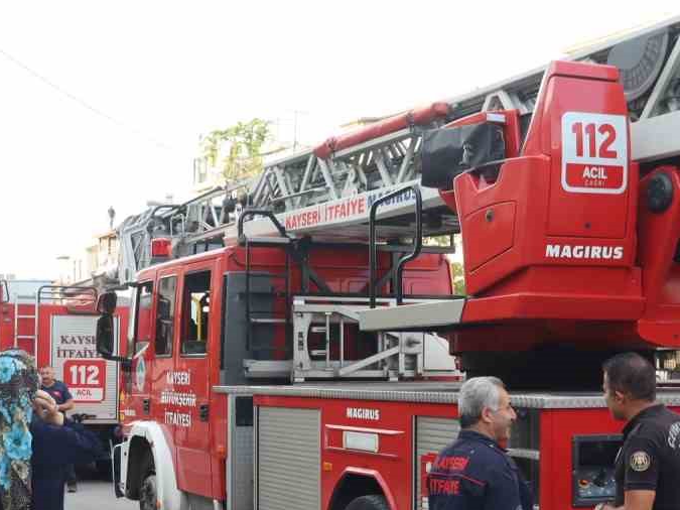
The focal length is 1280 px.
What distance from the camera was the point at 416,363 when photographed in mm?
9671

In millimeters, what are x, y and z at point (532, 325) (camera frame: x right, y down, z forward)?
(1071, 393, 7204)

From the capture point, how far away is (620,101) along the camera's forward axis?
7.00 metres

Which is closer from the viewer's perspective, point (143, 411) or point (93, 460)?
point (93, 460)

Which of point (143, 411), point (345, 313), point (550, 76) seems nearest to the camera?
point (550, 76)

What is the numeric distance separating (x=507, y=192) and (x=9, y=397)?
300 centimetres

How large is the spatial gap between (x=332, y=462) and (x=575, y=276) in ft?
7.31

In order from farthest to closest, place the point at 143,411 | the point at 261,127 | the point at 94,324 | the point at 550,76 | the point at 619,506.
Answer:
1. the point at 261,127
2. the point at 94,324
3. the point at 143,411
4. the point at 550,76
5. the point at 619,506

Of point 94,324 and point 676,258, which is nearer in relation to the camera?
point 676,258

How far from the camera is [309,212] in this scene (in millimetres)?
9938

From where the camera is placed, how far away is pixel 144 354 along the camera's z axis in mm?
11866

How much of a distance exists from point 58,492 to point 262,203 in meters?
6.08

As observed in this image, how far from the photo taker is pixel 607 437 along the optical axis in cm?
620

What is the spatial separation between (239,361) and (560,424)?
451 cm

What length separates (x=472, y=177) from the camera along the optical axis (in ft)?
24.2

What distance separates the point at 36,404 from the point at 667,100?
3.74 m

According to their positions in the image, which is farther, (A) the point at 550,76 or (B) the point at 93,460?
(A) the point at 550,76

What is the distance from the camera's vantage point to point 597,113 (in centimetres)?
693

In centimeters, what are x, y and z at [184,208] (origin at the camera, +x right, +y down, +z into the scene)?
(-165, -49, 1366)

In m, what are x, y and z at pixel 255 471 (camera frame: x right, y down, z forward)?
(-0.64, 1.63, 9.60)

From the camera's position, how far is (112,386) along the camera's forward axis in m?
19.9

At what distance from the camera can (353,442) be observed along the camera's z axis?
7.91 m

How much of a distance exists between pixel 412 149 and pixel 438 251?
7.46 feet
